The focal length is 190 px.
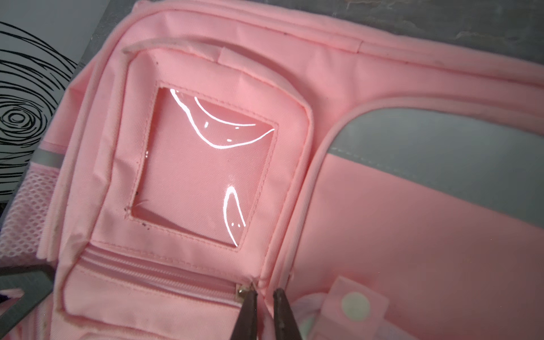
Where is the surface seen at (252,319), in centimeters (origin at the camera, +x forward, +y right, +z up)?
(7.0, -0.6, -5.0)

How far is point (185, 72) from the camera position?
4.07 inches

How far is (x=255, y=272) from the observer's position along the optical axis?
10.7 cm

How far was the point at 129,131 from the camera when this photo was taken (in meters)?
0.109

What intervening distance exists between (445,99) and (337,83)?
51 millimetres

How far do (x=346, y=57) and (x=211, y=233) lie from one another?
0.380 feet

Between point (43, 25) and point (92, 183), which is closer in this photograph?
point (92, 183)

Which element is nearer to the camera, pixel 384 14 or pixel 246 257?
pixel 246 257

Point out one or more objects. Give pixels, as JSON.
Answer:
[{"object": "metal zipper slider", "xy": [242, 291]}]

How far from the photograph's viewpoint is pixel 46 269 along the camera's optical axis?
0.113 m

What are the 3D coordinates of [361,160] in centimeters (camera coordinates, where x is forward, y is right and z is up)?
(9.5, 4.7, 0.5)

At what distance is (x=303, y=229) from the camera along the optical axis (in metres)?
0.100

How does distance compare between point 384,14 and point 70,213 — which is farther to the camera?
point 384,14

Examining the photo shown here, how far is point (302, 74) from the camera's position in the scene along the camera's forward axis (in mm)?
101

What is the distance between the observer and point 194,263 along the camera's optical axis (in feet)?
0.367

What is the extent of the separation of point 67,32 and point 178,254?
0.433 metres

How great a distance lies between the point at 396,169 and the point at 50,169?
19.9cm

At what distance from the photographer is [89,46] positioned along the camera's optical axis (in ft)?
1.050
